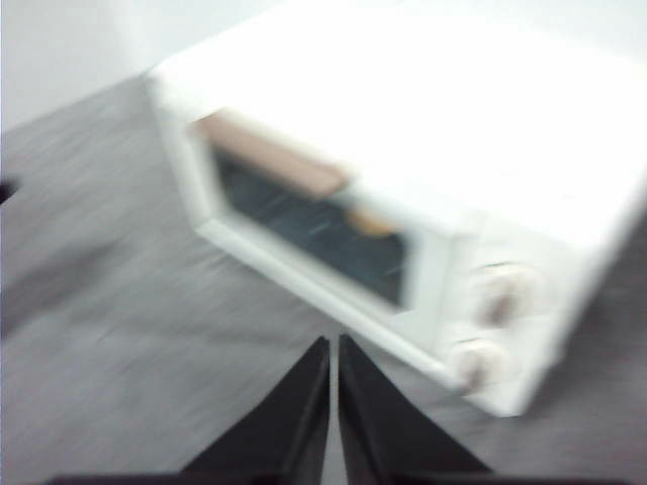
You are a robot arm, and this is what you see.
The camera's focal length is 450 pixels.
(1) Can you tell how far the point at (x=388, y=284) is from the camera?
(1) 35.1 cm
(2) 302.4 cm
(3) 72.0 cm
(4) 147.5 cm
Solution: (1) 35.1 cm
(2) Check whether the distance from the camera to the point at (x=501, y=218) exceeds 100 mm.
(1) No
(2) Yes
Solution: (2) Yes
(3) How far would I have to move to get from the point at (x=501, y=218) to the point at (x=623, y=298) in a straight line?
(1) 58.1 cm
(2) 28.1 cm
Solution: (2) 28.1 cm
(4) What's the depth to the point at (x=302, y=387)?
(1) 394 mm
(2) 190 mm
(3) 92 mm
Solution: (3) 92 mm
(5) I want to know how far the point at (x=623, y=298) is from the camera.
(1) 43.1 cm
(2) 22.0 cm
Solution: (1) 43.1 cm
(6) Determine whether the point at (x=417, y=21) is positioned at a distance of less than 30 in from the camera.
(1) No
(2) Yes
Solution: (2) Yes
